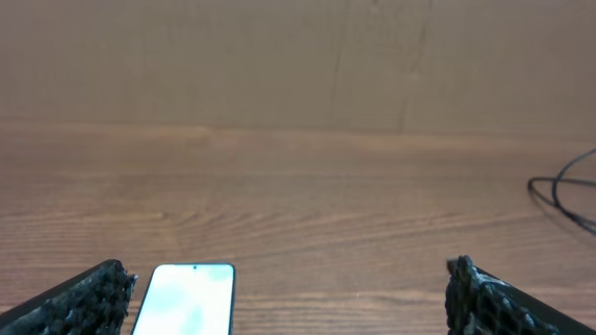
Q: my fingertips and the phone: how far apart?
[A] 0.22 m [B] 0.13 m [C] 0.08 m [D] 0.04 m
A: [A] 0.22 m
